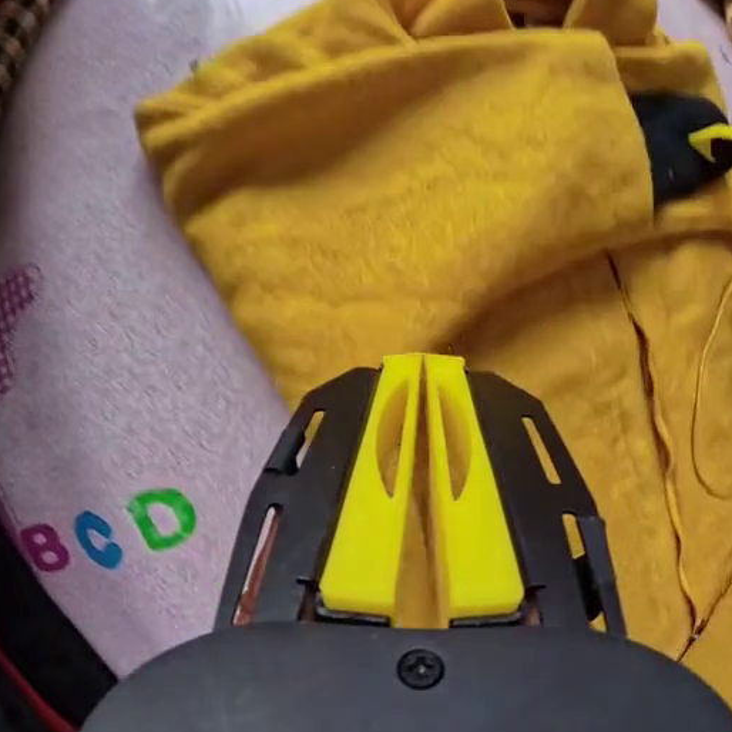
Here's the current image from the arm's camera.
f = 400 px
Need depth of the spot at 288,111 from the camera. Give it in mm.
202 mm
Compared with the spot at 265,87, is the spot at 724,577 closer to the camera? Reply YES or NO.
NO
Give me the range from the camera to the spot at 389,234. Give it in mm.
234 mm
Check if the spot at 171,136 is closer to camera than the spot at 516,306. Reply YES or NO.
YES
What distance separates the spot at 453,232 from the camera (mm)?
237 mm
